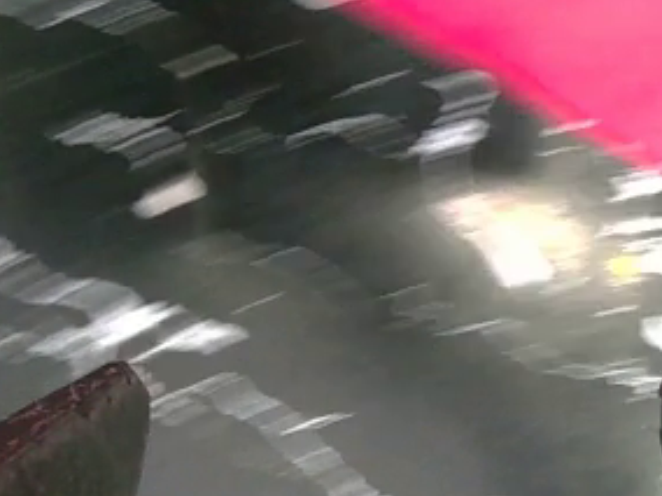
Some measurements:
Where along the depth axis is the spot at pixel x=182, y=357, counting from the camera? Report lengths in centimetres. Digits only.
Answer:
20.4
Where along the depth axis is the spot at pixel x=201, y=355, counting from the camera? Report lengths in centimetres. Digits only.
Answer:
20.4
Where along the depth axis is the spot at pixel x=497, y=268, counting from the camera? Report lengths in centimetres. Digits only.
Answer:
19.7
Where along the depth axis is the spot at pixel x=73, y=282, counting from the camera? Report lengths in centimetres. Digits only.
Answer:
19.6
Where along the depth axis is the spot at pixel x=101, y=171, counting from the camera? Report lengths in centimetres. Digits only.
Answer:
18.6
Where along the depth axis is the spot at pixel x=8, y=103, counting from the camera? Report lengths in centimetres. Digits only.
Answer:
18.0
